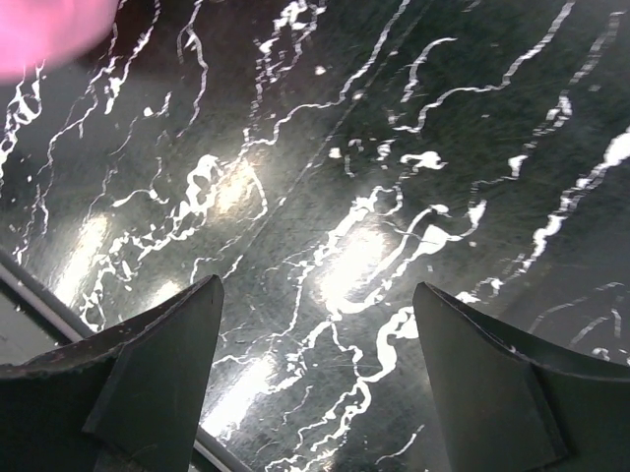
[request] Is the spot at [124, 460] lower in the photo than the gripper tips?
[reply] Yes
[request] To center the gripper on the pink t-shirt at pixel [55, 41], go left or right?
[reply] Left
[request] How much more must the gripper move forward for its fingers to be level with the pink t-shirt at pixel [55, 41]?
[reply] 19.4 cm
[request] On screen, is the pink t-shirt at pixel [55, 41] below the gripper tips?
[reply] No
